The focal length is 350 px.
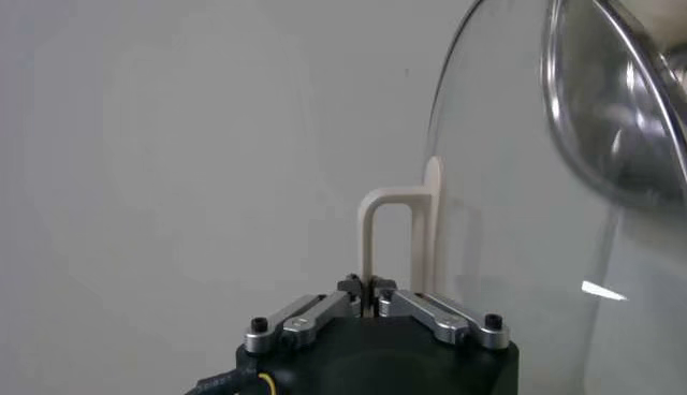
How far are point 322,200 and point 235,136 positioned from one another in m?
0.155

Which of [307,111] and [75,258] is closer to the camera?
[307,111]

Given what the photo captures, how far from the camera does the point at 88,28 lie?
48.2cm

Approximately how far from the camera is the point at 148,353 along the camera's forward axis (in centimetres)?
58.6

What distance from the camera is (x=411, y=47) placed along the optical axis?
479mm

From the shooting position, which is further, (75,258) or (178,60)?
(75,258)

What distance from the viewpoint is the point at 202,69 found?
0.491 metres

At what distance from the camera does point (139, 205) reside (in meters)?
0.532

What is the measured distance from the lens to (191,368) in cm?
59.4

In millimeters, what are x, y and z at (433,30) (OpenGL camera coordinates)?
(116, 229, -473)

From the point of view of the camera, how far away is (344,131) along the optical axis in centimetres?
50.3

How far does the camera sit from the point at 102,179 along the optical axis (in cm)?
52.4

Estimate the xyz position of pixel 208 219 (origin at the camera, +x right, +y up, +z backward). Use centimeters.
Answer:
(-21.0, -2.8, -53.6)

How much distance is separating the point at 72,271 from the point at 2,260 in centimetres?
10.3

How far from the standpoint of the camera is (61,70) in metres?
0.492

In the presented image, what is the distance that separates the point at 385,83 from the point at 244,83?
0.198 m

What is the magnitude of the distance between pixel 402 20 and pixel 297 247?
1.163 ft

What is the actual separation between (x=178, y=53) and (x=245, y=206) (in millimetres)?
233

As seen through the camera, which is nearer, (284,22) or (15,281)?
(284,22)

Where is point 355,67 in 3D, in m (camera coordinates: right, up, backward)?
(0.012, 0.184, -0.485)

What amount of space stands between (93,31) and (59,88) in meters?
0.096
